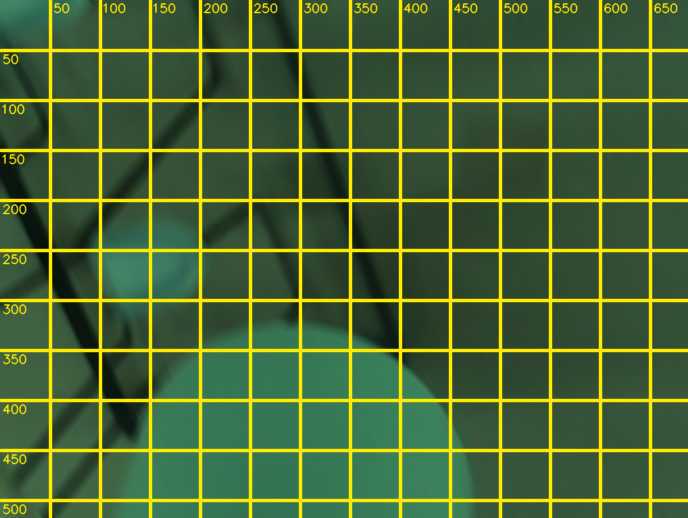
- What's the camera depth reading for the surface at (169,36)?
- 37.0 centimeters
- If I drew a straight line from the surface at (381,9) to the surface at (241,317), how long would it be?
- 13.4 centimeters
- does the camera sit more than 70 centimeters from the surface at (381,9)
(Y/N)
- N
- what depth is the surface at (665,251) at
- 36.2 centimeters
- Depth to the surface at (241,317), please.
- 40.6 centimeters
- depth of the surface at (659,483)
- 39.7 centimeters
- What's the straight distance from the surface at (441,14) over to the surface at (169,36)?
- 9.9 centimeters
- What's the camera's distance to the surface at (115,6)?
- 36.9 centimeters
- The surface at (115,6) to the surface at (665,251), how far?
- 21.8 centimeters
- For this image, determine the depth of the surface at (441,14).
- 34.7 centimeters
